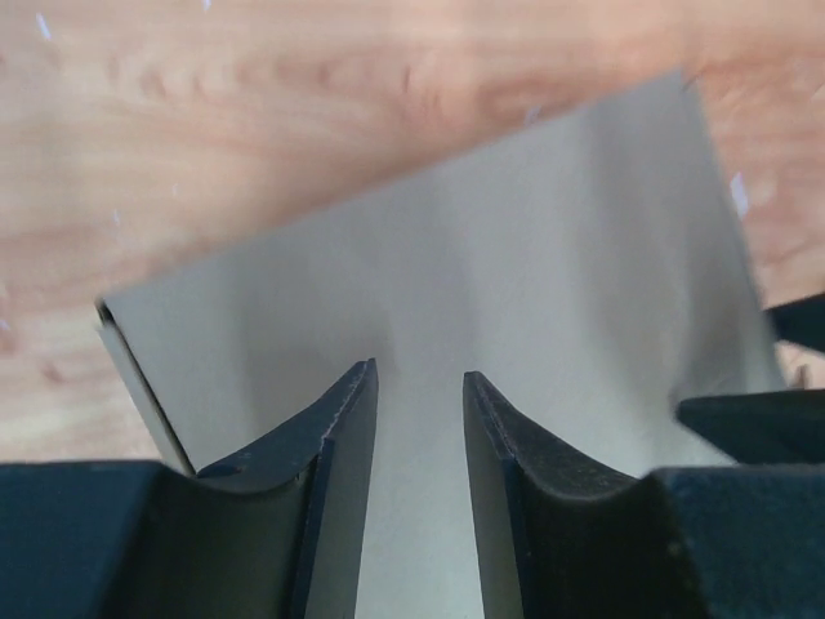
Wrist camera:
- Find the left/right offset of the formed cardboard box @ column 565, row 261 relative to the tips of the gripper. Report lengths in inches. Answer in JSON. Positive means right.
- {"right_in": 2.3}
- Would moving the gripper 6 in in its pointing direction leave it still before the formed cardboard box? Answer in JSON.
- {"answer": false}
